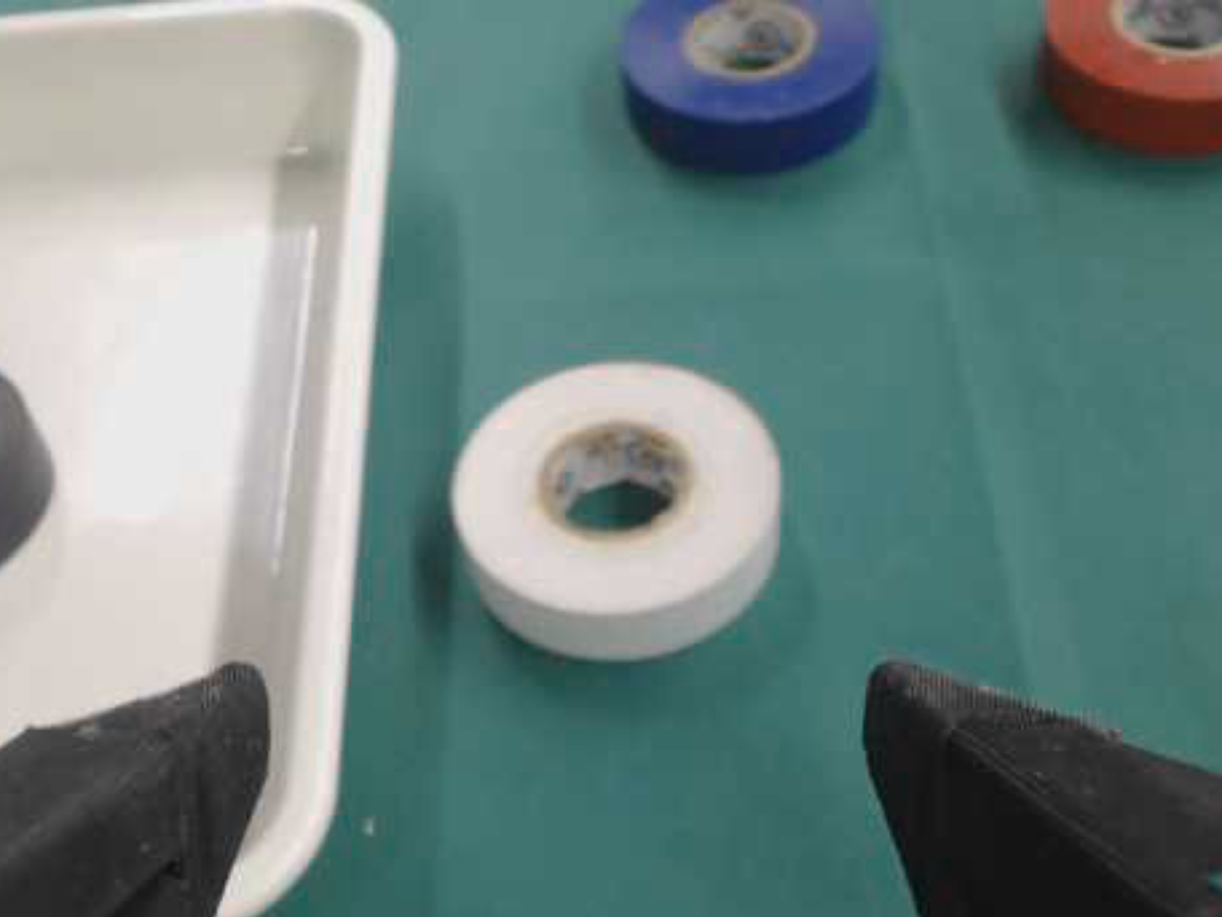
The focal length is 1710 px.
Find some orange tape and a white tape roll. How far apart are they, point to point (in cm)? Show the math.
Orange tape: at (1169, 79), depth ≈ 46.0 cm
White tape roll: at (628, 591), depth ≈ 37.7 cm
Difference in the image plane ≈ 20.6 cm
Depth difference = 46.0 - 37.7 = 8.3 cm
Total distance = √(difference in the image plane² + depth difference²) = √(20.6² + 8.3²) = 22.2 cm
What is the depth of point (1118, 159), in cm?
47.0
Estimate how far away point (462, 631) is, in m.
0.40
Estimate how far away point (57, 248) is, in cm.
48.8
